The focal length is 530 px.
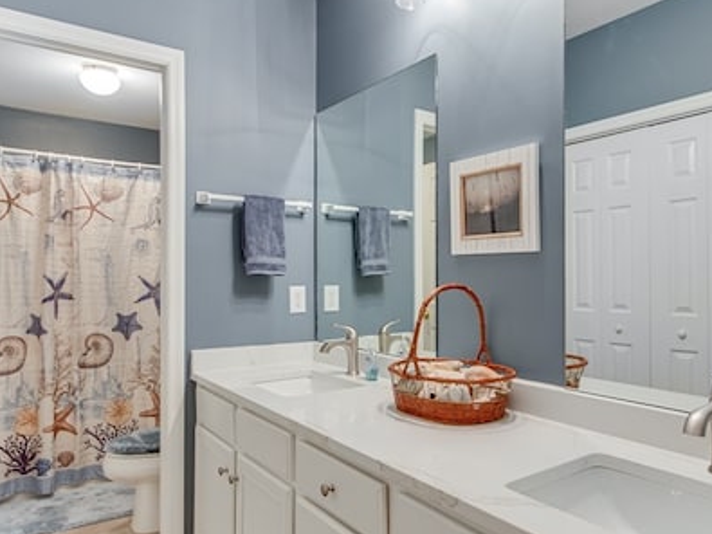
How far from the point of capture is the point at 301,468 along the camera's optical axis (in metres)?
1.39

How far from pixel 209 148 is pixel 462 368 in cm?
145

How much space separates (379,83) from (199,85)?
2.45ft

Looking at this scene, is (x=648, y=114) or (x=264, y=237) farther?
(x=264, y=237)

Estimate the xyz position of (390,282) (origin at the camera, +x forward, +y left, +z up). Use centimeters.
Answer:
(209, -14, -6)

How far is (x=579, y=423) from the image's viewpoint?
1254mm

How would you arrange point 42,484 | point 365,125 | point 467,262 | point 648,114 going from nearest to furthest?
point 648,114
point 467,262
point 365,125
point 42,484

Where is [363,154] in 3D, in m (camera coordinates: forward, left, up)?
(2.25, -0.04, 0.47)

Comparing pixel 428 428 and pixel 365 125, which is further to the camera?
pixel 365 125

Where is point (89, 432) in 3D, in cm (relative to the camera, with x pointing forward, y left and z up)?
(338, 159, -101)

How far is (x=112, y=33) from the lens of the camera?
2.14 m

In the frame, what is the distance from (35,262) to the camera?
334 centimetres

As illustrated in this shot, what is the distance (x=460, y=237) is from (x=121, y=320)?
2.67 m

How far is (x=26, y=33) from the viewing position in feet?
6.51

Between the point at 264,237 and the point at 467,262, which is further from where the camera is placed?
the point at 264,237

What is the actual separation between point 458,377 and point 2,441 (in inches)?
115

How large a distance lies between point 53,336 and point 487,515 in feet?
10.6

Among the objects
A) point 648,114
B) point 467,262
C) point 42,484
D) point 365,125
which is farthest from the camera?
point 42,484

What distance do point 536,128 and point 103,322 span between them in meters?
3.02

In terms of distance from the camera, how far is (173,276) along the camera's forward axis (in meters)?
2.20

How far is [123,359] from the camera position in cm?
355

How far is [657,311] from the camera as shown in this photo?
3.76 ft

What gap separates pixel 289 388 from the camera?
207 cm
